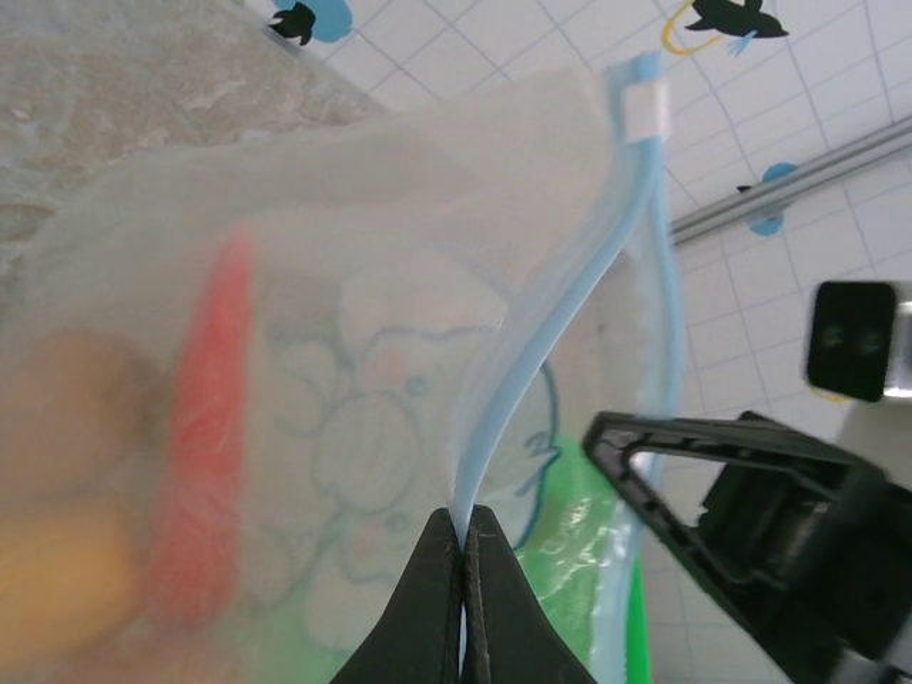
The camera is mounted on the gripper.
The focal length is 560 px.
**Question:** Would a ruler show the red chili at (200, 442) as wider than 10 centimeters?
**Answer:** No.

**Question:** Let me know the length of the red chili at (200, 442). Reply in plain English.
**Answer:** Approximately 28.0 centimeters.

